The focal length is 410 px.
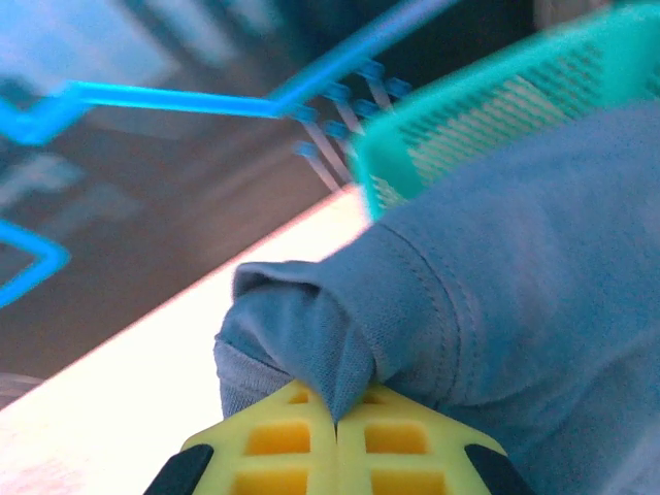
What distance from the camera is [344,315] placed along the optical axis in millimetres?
86

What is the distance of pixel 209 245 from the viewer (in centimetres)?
47.9

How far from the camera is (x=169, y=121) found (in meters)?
0.345

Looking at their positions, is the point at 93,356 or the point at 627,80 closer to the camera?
the point at 627,80

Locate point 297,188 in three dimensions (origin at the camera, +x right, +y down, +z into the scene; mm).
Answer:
(-39, -72, 458)

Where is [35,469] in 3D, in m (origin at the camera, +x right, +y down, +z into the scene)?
(-0.375, 0.276, 0.507)

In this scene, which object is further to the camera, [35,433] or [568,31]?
[35,433]

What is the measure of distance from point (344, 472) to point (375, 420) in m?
0.016

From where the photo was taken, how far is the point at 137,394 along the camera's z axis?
1.600 ft

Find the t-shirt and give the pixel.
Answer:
[516, 278]

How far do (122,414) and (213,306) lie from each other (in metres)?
0.170

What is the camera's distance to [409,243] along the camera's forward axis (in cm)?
9.5

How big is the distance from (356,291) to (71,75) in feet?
1.035

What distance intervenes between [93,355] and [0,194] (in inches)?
11.27

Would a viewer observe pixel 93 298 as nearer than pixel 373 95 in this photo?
No

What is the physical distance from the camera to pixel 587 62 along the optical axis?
12.78 inches

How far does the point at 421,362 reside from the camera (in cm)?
8.8

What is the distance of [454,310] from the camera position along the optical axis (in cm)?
9.1
